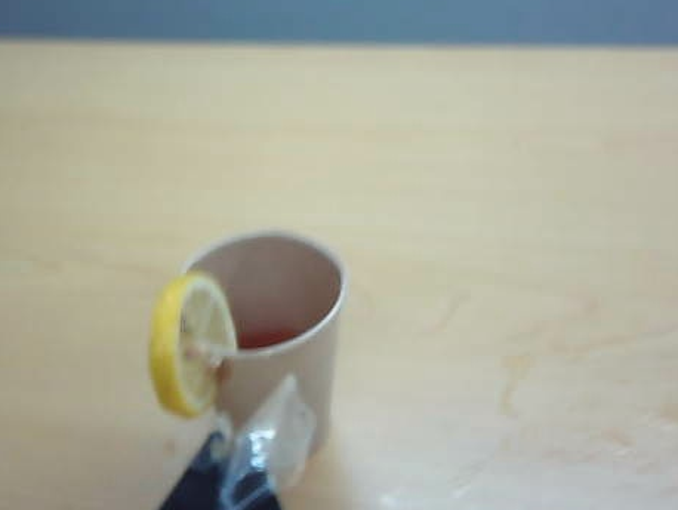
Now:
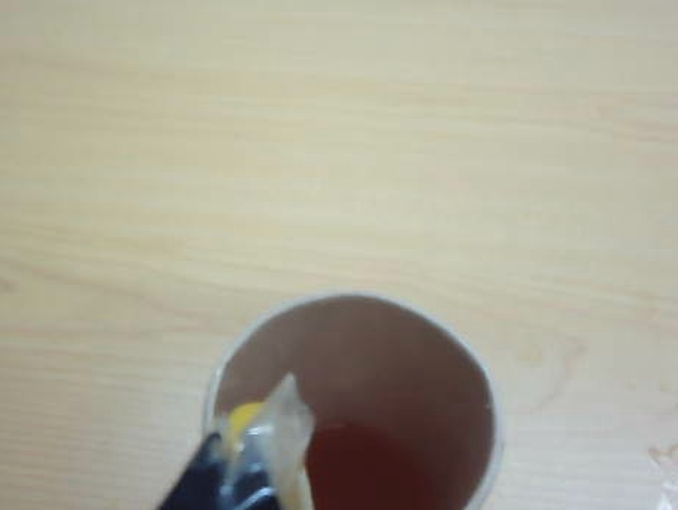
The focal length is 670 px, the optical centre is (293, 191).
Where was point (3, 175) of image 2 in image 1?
[55, 196]
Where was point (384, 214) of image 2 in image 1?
[332, 214]
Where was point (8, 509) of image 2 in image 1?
[60, 398]
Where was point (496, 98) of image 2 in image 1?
[430, 131]
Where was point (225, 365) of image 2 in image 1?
[190, 270]
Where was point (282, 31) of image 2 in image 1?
[269, 87]
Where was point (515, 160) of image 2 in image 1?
[437, 175]
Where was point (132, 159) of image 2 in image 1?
[150, 183]
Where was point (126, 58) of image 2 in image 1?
[148, 111]
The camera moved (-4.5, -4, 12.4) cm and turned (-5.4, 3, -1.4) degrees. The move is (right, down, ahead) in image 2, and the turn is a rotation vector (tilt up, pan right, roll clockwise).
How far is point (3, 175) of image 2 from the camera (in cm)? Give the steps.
Same point in image 1: (55, 196)
Lens distortion: small
With the camera's turn undone = (55, 196) rotated by (5.4, -3, 1.4) degrees = (14, 126)
Shift in y = 126 - 175 = -49 px
Pixels from centre = 126 - 191 = -65 px
Depth = (focal length · move down - pixels from centre · move ahead) / shift = (670 · (-4) - (-65) · 12.4) / (-49) = (-2680 - (-806)) / (-49) = -1874 / (-49) = 38.2 cm
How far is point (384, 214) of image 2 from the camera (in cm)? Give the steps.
Same point in image 1: (332, 214)
Lens distortion: small
With the camera's turn undone = (332, 214) rotated by (5.4, -3, 1.4) degrees = (297, 151)
Shift in x = 297 - 384 = -87 px
Pixels from centre = 297 - 293 = 4 px
Depth = (focal length · move right - pixels from centre · move ahead) / shift = (670 · (-4.5) - 4 · 12.4) / (-87) = (-3015 - 49.6) / (-87) = -3064.6 / (-87) = 35.2 cm
